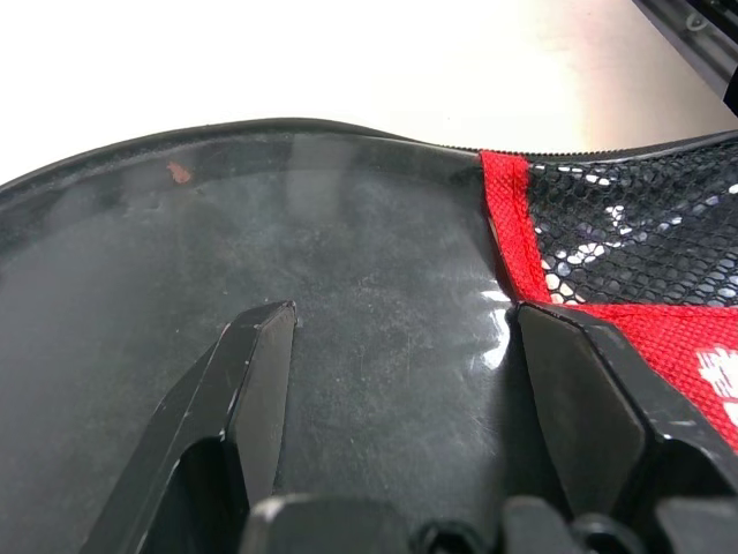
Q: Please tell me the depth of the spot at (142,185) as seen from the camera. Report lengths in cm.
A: 12.2 cm
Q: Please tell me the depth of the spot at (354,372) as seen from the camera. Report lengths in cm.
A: 10.4 cm
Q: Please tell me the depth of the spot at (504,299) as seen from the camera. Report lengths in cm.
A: 11.0 cm
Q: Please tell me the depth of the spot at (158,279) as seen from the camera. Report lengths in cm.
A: 11.2 cm
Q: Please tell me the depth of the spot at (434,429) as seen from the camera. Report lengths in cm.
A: 9.4 cm
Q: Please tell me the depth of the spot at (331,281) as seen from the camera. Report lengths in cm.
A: 11.7 cm
